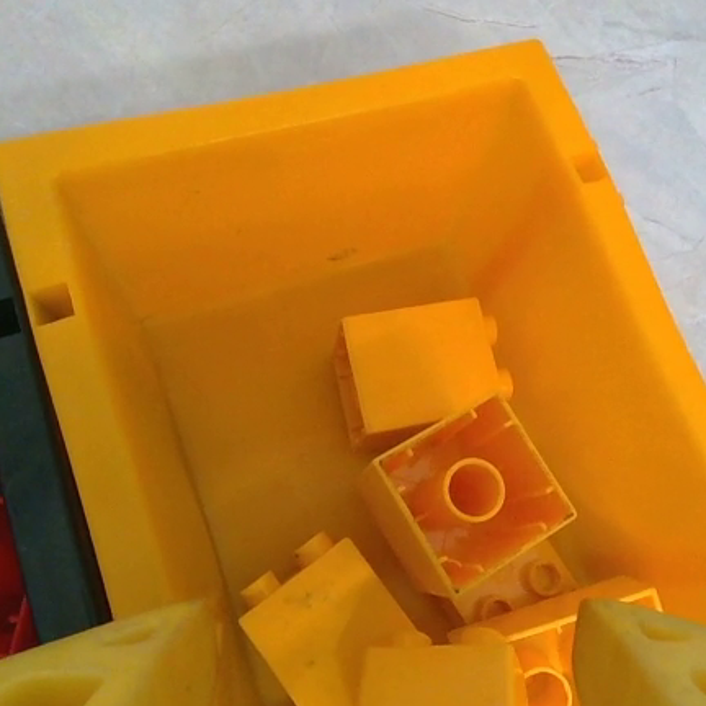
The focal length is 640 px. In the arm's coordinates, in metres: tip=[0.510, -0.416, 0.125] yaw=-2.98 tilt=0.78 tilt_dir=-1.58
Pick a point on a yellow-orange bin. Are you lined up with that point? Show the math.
Yellow-orange bin: at (121, 196)
Where the gripper would land if lowered straight down: (349, 623)
Gap right in the picture ≈ -0.052 m
Gap up in the picture ≈ 0.084 m
Picture right, in the arm's axes = (cos(yaw), sin(yaw)) = (cos(-2.98), sin(-2.98)) = (-0.987, -0.161)
Picture up, in the arm's axes = (-sin(yaw), cos(yaw)) = (0.161, -0.987)
Move = gap right × picture right + gap up × picture up = -0.052 × (-0.987, -0.161) + 0.084 × (0.161, -0.987) = (0.065, -0.075) m
Goal = tip + move = (0.510, -0.416) + (0.065, -0.075) = (0.575, -0.491) m
Length of the move = √(0.065² + (-0.075)²) = 0.099 m
Lined up (within 0.02 m)? 0.099 ≥ 0.02, so no
